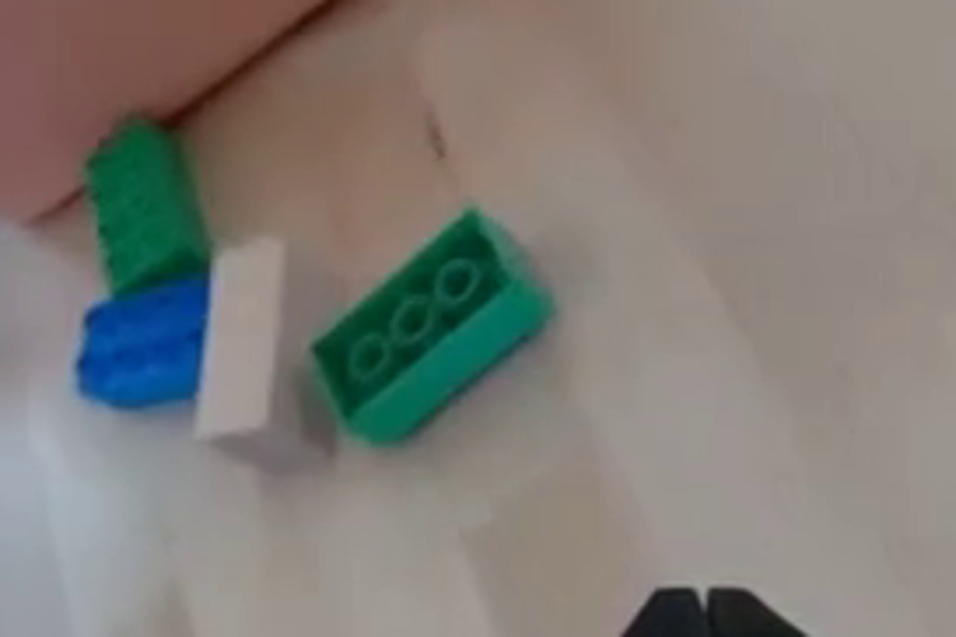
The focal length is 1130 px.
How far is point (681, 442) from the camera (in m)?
0.282
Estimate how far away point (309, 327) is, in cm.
33.4
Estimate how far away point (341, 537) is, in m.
0.323
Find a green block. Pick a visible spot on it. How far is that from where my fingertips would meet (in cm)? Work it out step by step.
Where the fingertips would meet: at (704, 624), depth ≈ 10.9 cm
Green block: at (428, 330), depth ≈ 30.3 cm
Forward = object depth - fingertip depth = 30.3 - 10.9 = 19.4 cm
Right of the fingertips ≈ -5.5 cm
Down from the fingertips ≈ -4.5 cm
Total distance = √(forward² + right² + down²) = √(19.4² + (-5.5)² + (-4.5)²) = 20.7 cm
